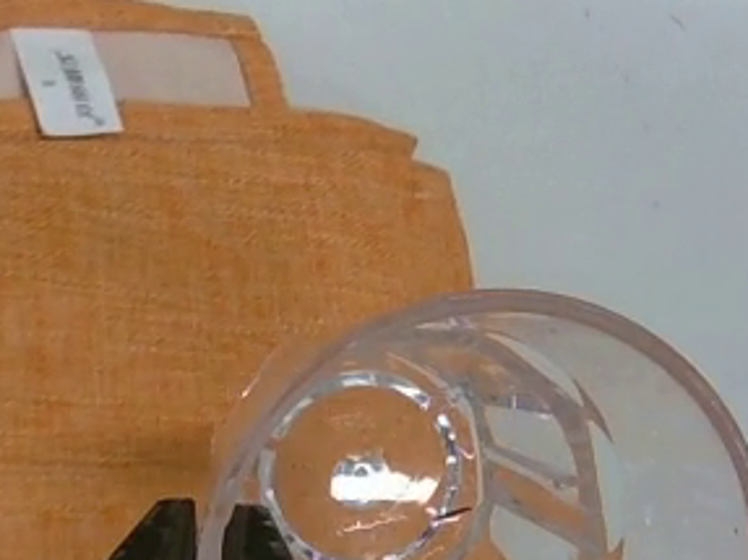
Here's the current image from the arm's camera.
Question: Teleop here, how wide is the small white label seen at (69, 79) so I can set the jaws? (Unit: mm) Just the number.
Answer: 25

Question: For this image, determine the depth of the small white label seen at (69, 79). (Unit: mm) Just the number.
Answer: 305

